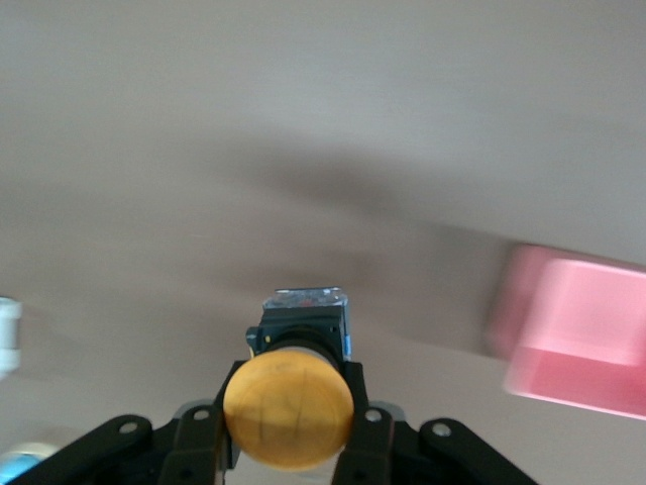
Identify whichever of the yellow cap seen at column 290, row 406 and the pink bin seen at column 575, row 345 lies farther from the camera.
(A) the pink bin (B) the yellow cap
(A)
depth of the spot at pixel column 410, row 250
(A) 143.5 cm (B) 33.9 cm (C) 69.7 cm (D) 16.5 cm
(B)
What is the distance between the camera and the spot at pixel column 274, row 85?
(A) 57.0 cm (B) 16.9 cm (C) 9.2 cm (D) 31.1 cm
(D)
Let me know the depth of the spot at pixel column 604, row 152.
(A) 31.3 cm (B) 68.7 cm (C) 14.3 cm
(A)
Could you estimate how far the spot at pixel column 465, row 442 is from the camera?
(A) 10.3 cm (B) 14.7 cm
(A)
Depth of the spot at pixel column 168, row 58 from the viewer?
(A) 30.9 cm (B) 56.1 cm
(A)
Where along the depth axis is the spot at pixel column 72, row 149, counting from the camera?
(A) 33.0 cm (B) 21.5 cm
(A)
